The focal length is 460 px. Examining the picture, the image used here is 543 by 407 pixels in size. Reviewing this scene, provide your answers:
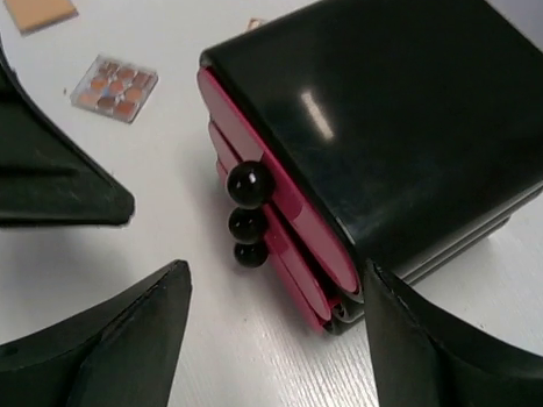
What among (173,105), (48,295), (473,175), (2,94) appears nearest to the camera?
(2,94)

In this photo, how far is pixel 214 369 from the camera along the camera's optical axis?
1.253 ft

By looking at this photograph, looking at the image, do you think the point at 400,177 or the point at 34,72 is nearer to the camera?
the point at 400,177

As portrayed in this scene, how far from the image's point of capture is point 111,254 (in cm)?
42.8

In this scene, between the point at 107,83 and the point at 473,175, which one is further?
the point at 107,83

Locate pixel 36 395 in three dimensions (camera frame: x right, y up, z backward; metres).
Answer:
(-0.033, -0.027, -0.063)

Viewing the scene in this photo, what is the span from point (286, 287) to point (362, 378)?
10.0 cm

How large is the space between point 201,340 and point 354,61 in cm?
25.8

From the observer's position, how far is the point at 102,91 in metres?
0.510

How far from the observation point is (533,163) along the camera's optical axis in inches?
10.77

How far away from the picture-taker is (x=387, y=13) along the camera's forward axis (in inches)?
12.12

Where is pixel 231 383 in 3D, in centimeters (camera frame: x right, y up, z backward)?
(-3.3, -15.0, -37.6)

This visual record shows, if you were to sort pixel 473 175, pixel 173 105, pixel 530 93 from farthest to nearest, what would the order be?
1. pixel 173 105
2. pixel 530 93
3. pixel 473 175

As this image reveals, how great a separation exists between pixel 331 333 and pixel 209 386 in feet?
0.364

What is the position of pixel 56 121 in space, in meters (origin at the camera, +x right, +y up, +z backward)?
(-0.226, 0.086, -0.493)

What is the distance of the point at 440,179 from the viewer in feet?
0.835

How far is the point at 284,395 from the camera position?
0.372 meters

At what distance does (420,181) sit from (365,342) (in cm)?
19.2

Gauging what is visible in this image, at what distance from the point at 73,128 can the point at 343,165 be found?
1.130 feet

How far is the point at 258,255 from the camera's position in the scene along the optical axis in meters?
0.379

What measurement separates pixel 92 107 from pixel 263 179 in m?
0.303

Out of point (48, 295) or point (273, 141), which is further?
point (48, 295)

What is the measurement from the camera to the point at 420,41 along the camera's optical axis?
0.973 ft
